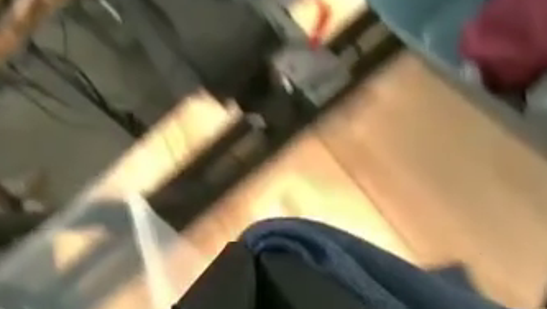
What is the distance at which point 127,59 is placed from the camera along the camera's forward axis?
2.506 meters

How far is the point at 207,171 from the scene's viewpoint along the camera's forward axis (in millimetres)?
612

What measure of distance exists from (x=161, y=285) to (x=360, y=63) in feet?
1.076

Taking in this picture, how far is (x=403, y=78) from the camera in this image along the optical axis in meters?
0.558

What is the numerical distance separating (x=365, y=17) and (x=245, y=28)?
17.4cm

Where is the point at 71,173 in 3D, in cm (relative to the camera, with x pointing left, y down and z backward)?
(92.2, 8.5, -234.9)

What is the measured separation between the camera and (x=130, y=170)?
72.1 cm

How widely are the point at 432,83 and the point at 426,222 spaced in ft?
0.482

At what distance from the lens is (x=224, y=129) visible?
2.112 ft

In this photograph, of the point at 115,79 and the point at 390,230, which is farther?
the point at 115,79

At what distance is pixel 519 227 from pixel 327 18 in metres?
0.333

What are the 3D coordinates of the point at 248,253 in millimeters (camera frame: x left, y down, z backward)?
(5, 18, -97)

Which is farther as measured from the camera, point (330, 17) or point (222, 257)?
point (330, 17)

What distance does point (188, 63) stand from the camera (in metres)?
0.490

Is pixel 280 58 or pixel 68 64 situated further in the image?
pixel 68 64

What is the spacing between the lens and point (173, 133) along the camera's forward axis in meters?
0.714

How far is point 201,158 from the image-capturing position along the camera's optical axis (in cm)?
62.8

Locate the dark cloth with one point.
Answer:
(350,273)
